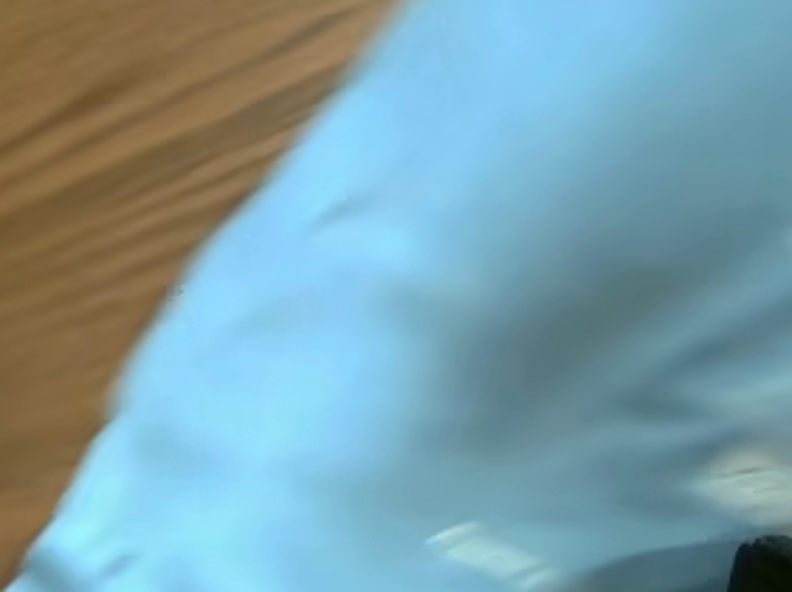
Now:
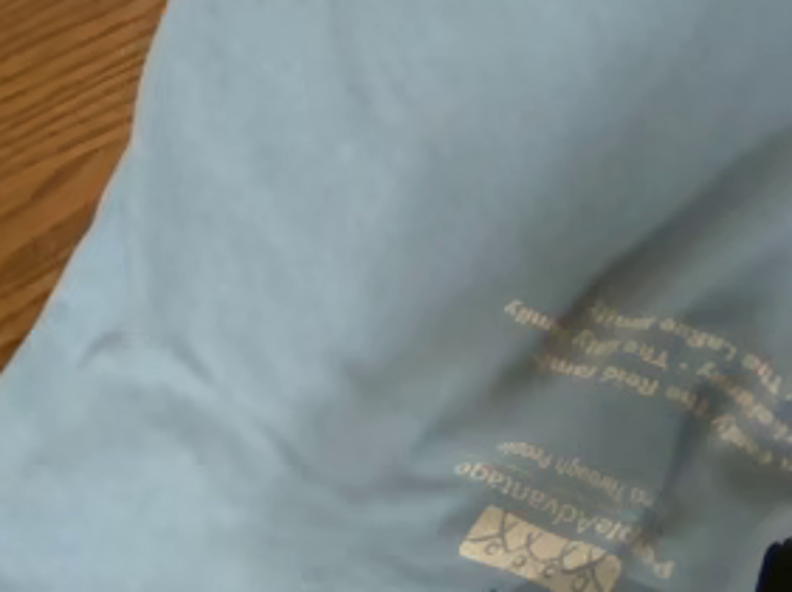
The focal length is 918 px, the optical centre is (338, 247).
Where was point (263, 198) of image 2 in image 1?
[544, 78]
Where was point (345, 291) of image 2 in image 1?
[619, 190]
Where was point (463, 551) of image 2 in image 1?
[702, 486]
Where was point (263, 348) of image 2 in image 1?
[515, 239]
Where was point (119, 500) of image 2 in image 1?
[324, 380]
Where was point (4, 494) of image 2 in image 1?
[197, 357]
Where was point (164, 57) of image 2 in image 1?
out of view
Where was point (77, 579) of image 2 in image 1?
[262, 456]
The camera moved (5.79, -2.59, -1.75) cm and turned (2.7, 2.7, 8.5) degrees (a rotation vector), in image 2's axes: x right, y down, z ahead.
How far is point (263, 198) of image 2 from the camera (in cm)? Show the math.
Match in image 1: (544, 78)
Lens distortion: small
With the camera's turn undone = (544, 78) rotated by (-2.7, -2.7, -8.5) degrees = (474, 99)
Shift in x = 474 - 263 = 211 px
Pixels from centre = 474 - 338 = 136 px
Depth = (focal length * move right - pixels from centre * move ahead) / shift = (918 * 5.79 - 136 * (-1.75)) / 211 = (5315.22 - (-238)) / 211 = 5553.22 / 211 = 26.3 cm
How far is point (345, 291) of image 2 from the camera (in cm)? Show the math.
Match in image 1: (619, 190)
Lens distortion: small
With the camera's turn undone = (619, 190) rotated by (-2.7, -2.7, -8.5) degrees = (564, 197)
Shift in x = 564 - 345 = 219 px
Pixels from centre = 564 - 338 = 226 px
Depth = (focal length * move right - pixels from centre * move ahead) / shift = (918 * 5.79 - 226 * (-1.75)) / 219 = (5315.22 - (-395.5)) / 219 = 5710.72 / 219 = 26.1 cm
